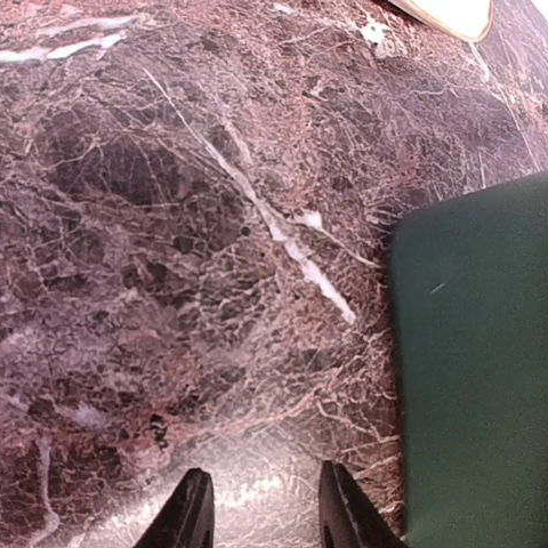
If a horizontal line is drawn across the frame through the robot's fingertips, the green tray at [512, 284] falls above it.
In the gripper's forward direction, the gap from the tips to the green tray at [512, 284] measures 3 cm.
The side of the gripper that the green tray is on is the right.
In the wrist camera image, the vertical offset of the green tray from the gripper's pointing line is 4 cm up.
